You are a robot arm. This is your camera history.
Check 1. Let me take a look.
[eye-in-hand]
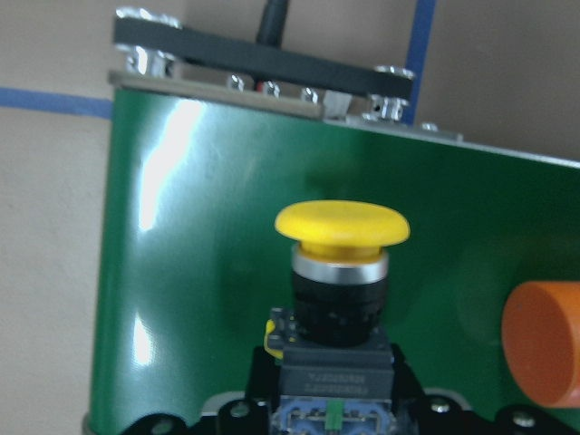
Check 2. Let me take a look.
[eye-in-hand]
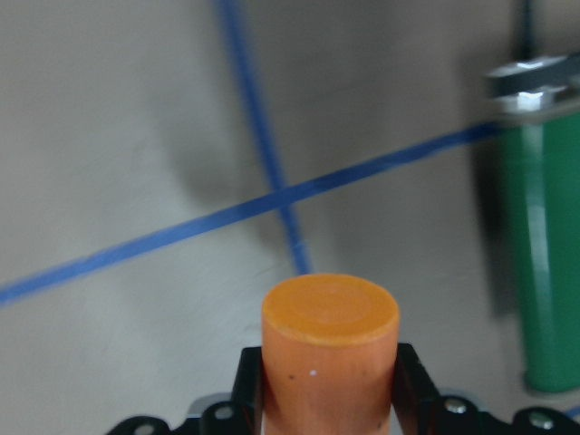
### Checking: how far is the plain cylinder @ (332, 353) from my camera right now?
12.4 cm

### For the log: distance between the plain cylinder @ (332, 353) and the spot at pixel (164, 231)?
15.9 cm

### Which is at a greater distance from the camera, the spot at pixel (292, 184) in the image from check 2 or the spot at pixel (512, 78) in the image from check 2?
The spot at pixel (292, 184) in the image from check 2

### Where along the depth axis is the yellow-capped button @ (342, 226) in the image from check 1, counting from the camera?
12.4 cm

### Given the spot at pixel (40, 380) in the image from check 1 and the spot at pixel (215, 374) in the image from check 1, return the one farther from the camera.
The spot at pixel (40, 380) in the image from check 1

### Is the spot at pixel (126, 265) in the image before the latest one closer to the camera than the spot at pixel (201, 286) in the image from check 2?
Yes

